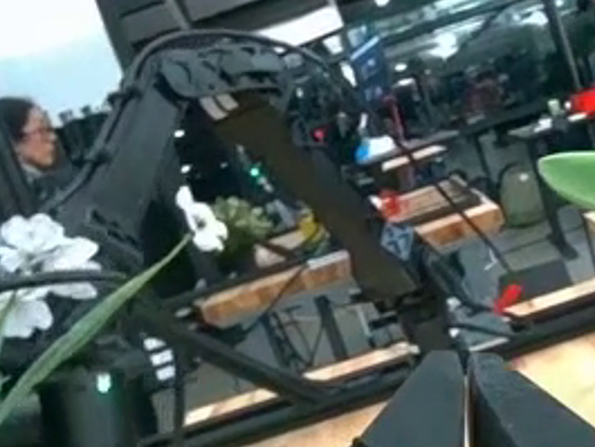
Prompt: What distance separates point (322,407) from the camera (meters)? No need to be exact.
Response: 0.77 meters

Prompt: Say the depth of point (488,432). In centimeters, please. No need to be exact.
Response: 8 centimeters

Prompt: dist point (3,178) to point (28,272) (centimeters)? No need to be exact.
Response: 39 centimeters

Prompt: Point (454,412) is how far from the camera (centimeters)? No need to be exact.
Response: 8 centimeters

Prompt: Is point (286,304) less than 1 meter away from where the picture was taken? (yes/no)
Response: No

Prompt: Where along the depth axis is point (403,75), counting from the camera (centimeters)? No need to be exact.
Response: 442 centimeters

